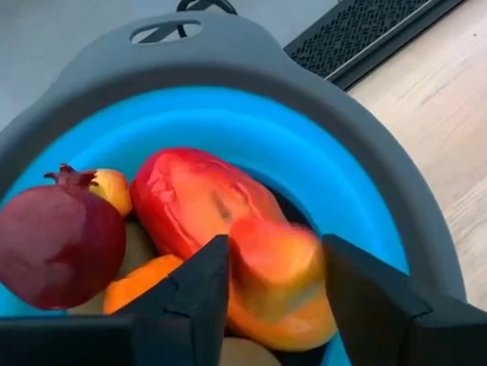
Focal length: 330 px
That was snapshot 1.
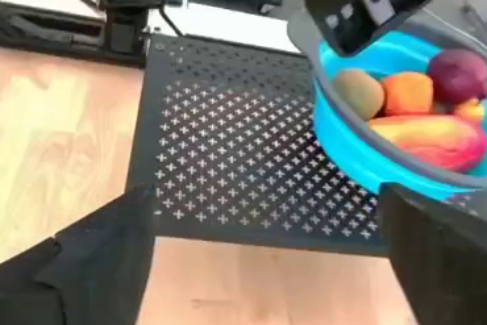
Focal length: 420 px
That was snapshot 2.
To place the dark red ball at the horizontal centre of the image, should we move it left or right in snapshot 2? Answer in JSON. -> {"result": "left"}
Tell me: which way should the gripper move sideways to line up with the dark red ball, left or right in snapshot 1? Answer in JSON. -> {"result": "left"}
